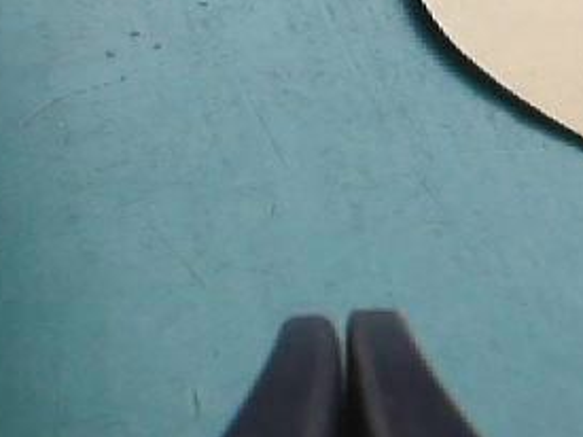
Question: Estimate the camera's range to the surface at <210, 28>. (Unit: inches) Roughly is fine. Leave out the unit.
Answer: 15

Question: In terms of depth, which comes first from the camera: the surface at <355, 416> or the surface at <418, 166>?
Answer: surface at <355, 416>

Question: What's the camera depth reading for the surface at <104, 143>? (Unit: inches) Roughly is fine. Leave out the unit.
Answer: 14

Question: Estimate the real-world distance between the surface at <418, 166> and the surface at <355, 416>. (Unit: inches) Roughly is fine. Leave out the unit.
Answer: 10

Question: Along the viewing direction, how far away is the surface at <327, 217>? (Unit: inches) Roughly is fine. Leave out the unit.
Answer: 13

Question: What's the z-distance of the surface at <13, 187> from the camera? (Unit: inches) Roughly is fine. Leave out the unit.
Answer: 13

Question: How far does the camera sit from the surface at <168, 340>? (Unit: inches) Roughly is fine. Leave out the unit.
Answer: 12

